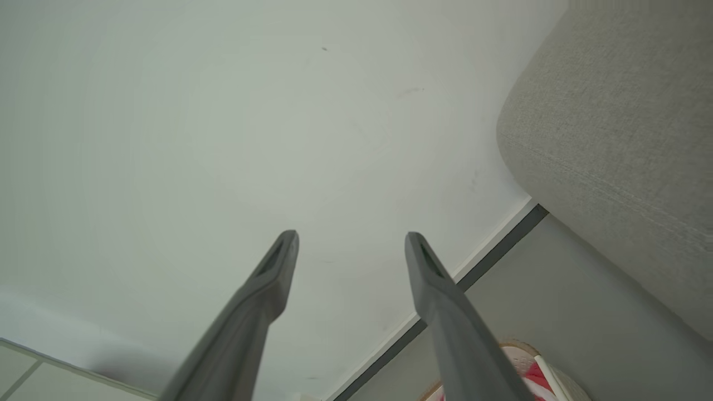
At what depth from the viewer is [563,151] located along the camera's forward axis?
26.1cm

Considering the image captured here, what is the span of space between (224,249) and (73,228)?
38.2cm

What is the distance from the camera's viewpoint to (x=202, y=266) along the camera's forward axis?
2.315 ft

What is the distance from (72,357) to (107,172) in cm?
80.9

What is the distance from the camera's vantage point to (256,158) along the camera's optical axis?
566 millimetres

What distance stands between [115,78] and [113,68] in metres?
0.019

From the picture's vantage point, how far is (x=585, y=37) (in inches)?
10.28

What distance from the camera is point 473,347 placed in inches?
2.50

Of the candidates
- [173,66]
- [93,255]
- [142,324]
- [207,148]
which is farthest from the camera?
[142,324]

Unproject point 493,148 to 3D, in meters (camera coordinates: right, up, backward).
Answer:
(0.288, 0.152, -0.556)

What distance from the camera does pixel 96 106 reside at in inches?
19.86

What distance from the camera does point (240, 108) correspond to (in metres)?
0.517

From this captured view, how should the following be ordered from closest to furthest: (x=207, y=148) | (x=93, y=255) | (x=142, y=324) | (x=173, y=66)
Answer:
(x=173, y=66)
(x=207, y=148)
(x=93, y=255)
(x=142, y=324)

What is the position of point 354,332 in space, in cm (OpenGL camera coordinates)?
(-0.3, -34.2, -83.2)

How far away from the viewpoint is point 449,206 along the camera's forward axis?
24.52 inches

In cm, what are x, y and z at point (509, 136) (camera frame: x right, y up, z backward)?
(20.8, 11.6, -36.0)

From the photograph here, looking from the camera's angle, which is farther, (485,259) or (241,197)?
(485,259)

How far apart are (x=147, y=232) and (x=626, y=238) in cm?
85.8

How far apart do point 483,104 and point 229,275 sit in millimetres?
723

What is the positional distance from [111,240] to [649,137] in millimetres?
966

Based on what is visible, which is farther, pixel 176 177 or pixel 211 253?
pixel 211 253

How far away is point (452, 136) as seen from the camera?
21.44 inches

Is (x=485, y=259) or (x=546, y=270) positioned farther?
(x=485, y=259)
